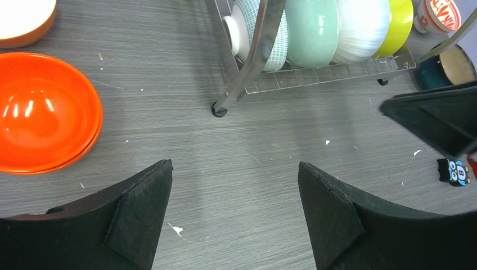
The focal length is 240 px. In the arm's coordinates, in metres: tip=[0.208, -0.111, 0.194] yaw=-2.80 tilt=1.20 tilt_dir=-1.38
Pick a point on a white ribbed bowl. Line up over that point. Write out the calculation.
White ribbed bowl: at (365, 17)
Where the gripper would land: (183, 190)
Gap right in the image ≈ 0.199 m
Gap up in the image ≈ 0.218 m
Image right, in the arm's axes = (cos(yaw), sin(yaw)) = (cos(-2.80), sin(-2.80)) = (-0.942, -0.335)
Image up, in the arm's axes = (-sin(yaw), cos(yaw)) = (0.335, -0.942)
Move = gap right × image right + gap up × image up = 0.199 × (-0.942, -0.335) + 0.218 × (0.335, -0.942) = (-0.114, -0.272) m
Target = tip + move = (0.208, -0.111) + (-0.114, -0.272) = (0.094, -0.383) m
Distance to move = √((-0.114)² + (-0.272)²) = 0.295 m
Lined up to begin with (within 0.02 m)? 0.295 ≥ 0.02, so no
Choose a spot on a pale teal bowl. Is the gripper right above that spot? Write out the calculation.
Pale teal bowl: at (312, 14)
Where the gripper would land: (183, 190)
Gap right in the image ≈ 0.118 m
Gap up in the image ≈ 0.200 m
Image right, in the arm's axes = (cos(yaw), sin(yaw)) = (cos(-2.80), sin(-2.80)) = (-0.942, -0.335)
Image up, in the arm's axes = (-sin(yaw), cos(yaw)) = (0.335, -0.942)
Move = gap right × image right + gap up × image up = 0.118 × (-0.942, -0.335) + 0.200 × (0.335, -0.942) = (-0.044, -0.228) m
Target = tip + move = (0.208, -0.111) + (-0.044, -0.228) = (0.164, -0.339) m
Distance to move = √((-0.044)² + (-0.228)²) = 0.232 m
Lined up (within 0.02 m)? 0.232 ≥ 0.02, so no
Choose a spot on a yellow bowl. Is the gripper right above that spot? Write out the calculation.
Yellow bowl: at (401, 36)
Where the gripper would land: (183, 190)
Gap right in the image ≈ 0.283 m
Gap up in the image ≈ 0.220 m
Image right, in the arm's axes = (cos(yaw), sin(yaw)) = (cos(-2.80), sin(-2.80)) = (-0.942, -0.335)
Image up, in the arm's axes = (-sin(yaw), cos(yaw)) = (0.335, -0.942)
Move = gap right × image right + gap up × image up = 0.283 × (-0.942, -0.335) + 0.220 × (0.335, -0.942) = (-0.193, -0.302) m
Target = tip + move = (0.208, -0.111) + (-0.193, -0.302) = (0.015, -0.413) m
Distance to move = √((-0.193)² + (-0.302)²) = 0.358 m
Lined up (within 0.02 m)? 0.358 ≥ 0.02, so no
